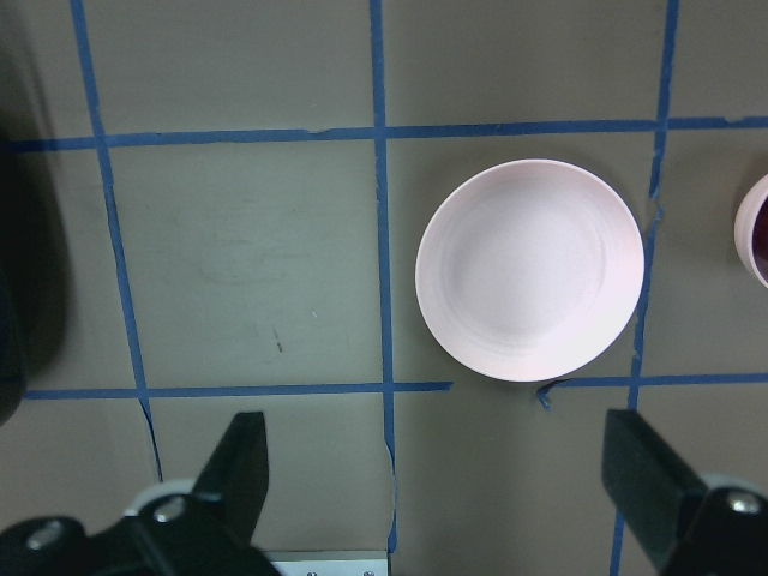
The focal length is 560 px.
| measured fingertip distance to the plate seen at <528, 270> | 0.37 meters |
